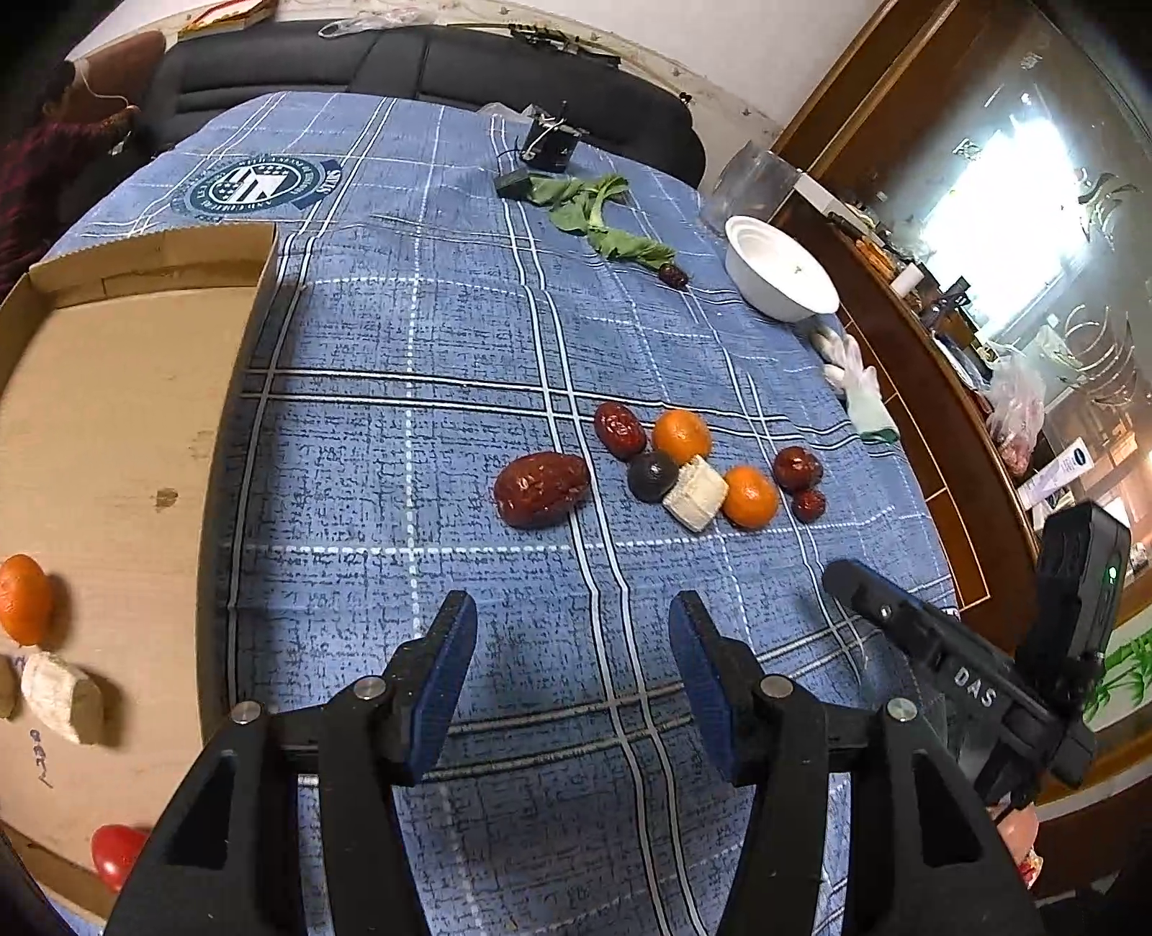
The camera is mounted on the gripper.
- the move from the pale cut chunk at (696, 492) to the largest at (541, 488) in camera left/right, up/down, forward/back?
- 70 mm to the left, 2 mm up and 29 mm back.
- The location of the pale cut chunk at (696, 492): how do I move the dark round fruit at (651, 476) there, using the camera's left/right, up/down and forward/back?
- 20 mm to the right, 8 mm down and 6 mm back.
- Is the pale cut chunk narrow enough to fit between fingers that open to 60 mm? (Y/N)
- Y.
- With the gripper fingers opening to 10 mm, is the dark round fruit at (651, 476) narrow enough to fit between them? (Y/N)
- N.
- Is the largest wider than 20 mm in width? (Y/N)
- Y.
